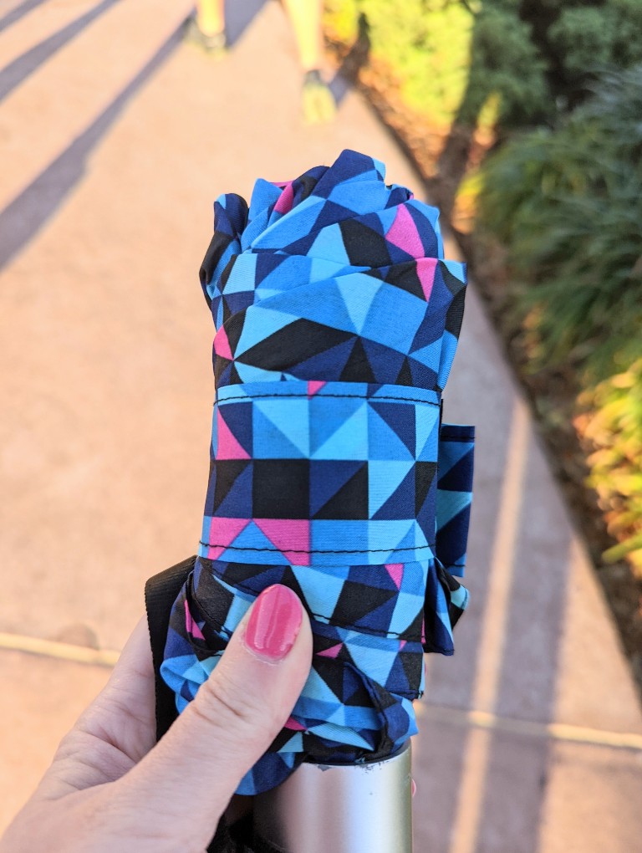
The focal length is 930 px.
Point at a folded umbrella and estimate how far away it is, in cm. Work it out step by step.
Position in the image: (329, 452)
Edge pixels: (329, 759), (339, 155)
Apparent size = √((339 − 329)² + (759 − 155)²) = 604 px
Actual size ≈ 17.5 cm
Distance from the camera = focal length × actual size ÷ apparent size = 930 × 17.5 ÷ 604 = 26.9 cm
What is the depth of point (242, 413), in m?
0.267
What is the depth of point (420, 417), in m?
0.275
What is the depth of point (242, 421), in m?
0.267
